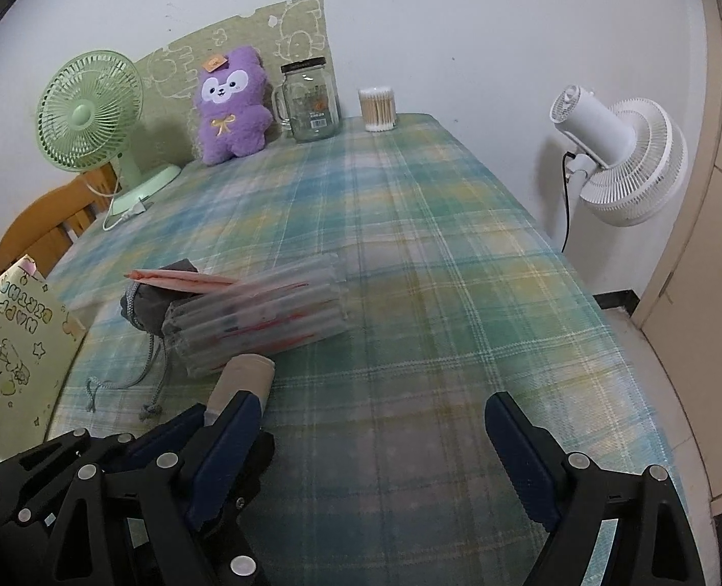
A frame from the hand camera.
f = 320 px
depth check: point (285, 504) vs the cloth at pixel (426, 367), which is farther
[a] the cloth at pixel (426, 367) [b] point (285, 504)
a
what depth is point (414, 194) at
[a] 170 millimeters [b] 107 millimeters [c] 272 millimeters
c
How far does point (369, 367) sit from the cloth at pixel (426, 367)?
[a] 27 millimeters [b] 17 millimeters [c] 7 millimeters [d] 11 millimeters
a
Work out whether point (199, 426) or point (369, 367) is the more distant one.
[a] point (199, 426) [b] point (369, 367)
b
